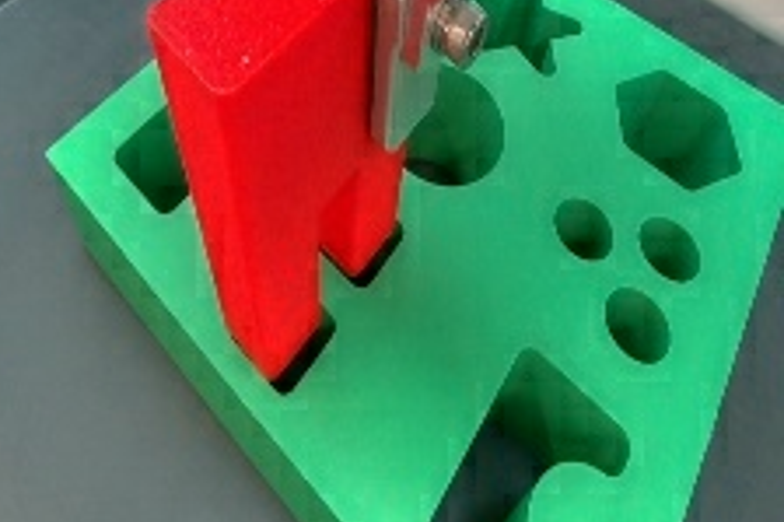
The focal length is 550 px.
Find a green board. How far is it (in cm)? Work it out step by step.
Position in the image: (593, 208)
Endpoints: (252, 460), (738, 81)
Size in the image = sqrt((738 - 252)^2 + (460 - 81)^2) = 616 px
Physical size: about 24.8 cm
Distance from the camera = focal length * physical size / size in the image = 550 * 24.8 / 616 = 22.1 cm
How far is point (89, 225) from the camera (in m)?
0.221
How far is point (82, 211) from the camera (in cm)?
21.7
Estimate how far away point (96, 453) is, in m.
0.212
